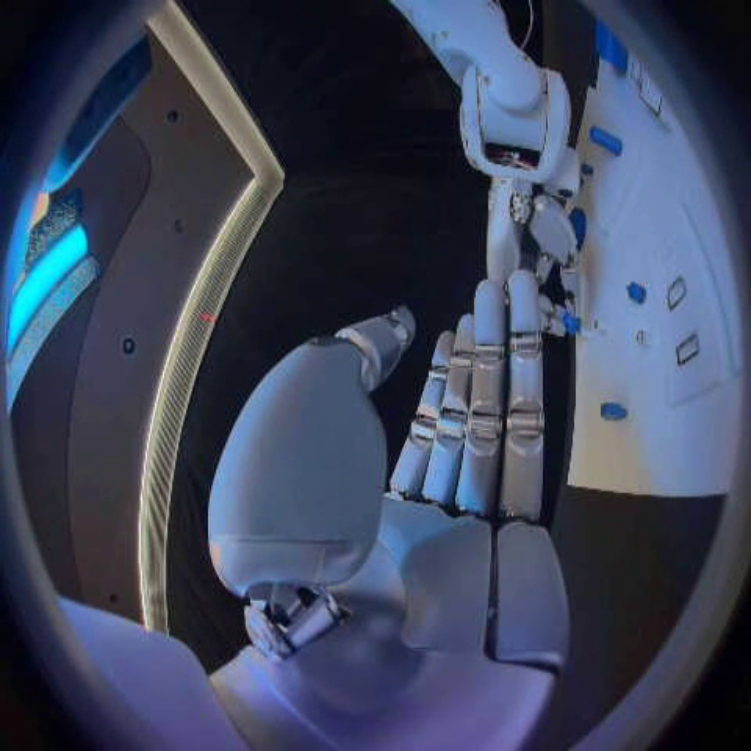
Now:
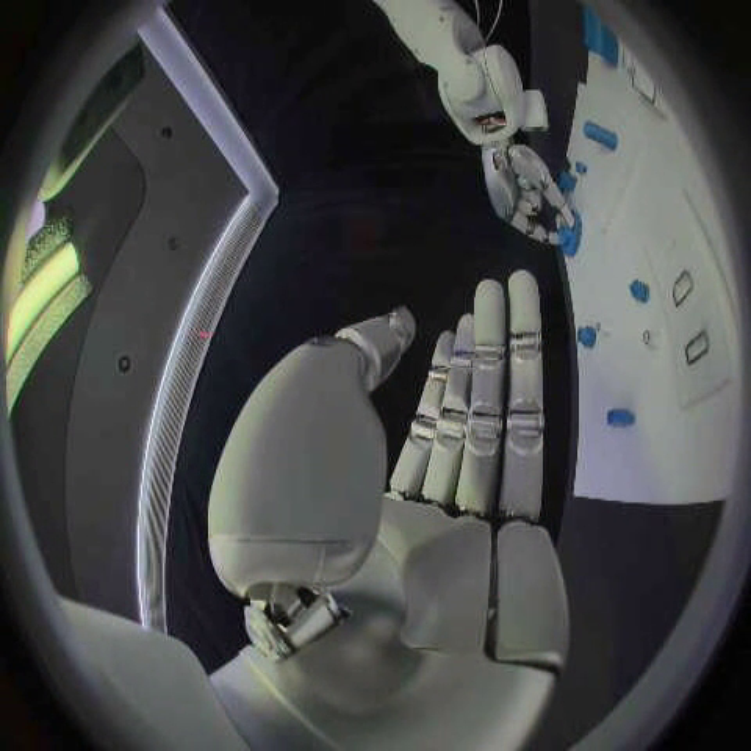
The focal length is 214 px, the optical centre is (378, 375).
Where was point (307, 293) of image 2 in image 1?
[312, 278]
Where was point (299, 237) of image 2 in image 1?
[305, 222]
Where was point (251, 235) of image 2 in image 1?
[256, 219]
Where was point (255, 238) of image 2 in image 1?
[260, 222]
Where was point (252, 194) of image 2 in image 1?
[258, 178]
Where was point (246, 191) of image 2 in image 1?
[252, 175]
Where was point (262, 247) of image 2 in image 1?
[267, 232]
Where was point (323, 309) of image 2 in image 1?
[327, 294]
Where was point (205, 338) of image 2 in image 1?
[209, 321]
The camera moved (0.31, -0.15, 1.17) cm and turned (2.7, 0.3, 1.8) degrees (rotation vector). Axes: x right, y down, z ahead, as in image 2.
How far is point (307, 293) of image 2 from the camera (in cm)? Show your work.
In image 1: (312, 278)
Lens distortion: too large to triangulate
Estimated depth ≈ 77.9 cm
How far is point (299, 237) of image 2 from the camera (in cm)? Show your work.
In image 1: (305, 222)
Lens distortion: too large to triangulate
Estimated depth ≈ 90.8 cm
